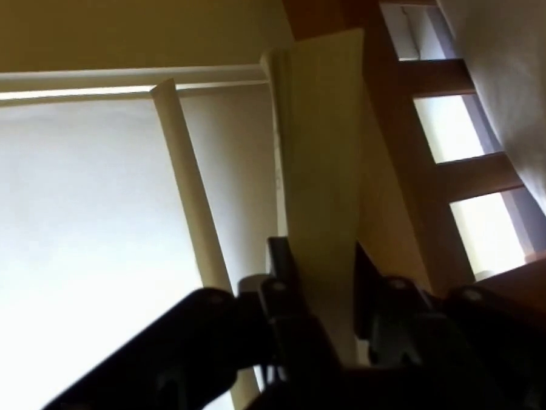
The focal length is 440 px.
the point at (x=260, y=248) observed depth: 0.397m
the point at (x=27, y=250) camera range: 0.306m
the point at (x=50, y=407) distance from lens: 0.079m
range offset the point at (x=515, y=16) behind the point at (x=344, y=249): 0.202m
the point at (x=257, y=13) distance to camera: 0.457m
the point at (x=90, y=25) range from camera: 0.369m
